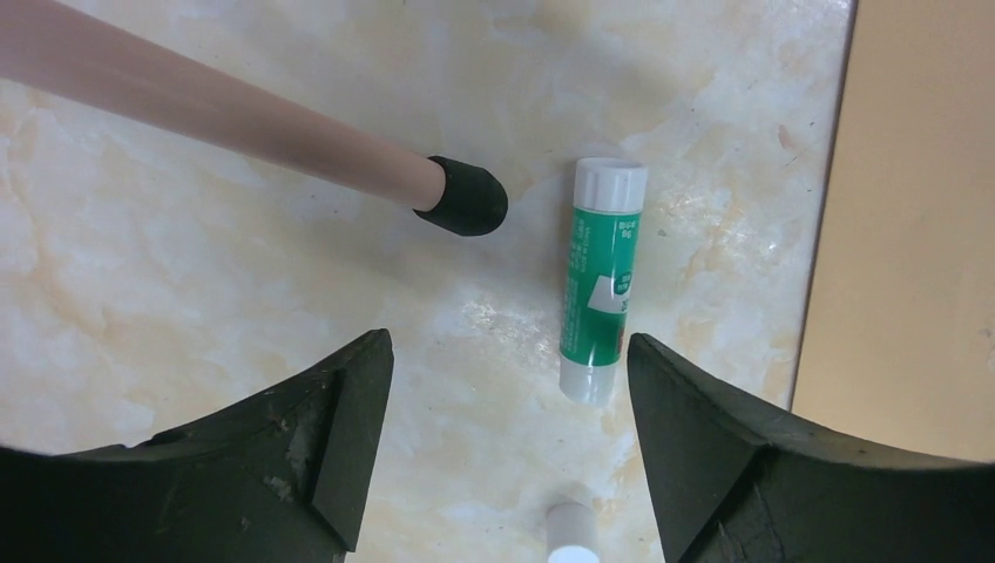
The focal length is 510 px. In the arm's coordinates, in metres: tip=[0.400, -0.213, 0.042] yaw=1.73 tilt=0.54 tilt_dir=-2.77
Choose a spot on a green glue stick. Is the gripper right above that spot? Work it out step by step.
Green glue stick: pixel (609, 187)
Going straight down, the gripper lands at: (514, 316)
Offset right in the picture ≈ 0.027 m
Offset up in the picture ≈ 0.046 m
Picture right, in the arm's axes = (cos(yaw), sin(yaw)) = (cos(1.73), sin(1.73)) = (-0.159, 0.987)
Picture up, in the arm's axes = (-sin(yaw), cos(yaw)) = (-0.987, -0.159)
Move = offset right * picture right + offset up * picture up = 0.027 * (-0.159, 0.987) + 0.046 * (-0.987, -0.159) = (-0.050, 0.019) m
Target = tip + move = (0.400, -0.213) + (-0.050, 0.019) = (0.350, -0.194) m
Length of the move = sqrt((-0.050)^2 + 0.019^2) = 0.053 m
Lined up (within 0.02 m)? 0.053 >= 0.02, so no
